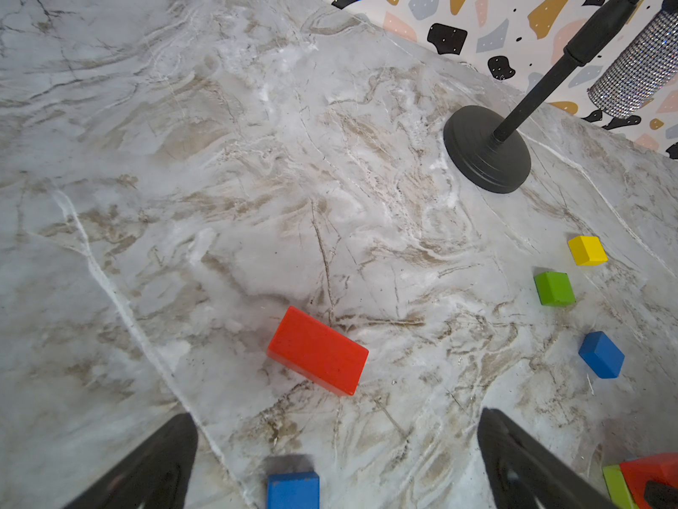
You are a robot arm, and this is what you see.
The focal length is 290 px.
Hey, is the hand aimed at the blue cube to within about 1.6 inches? No.
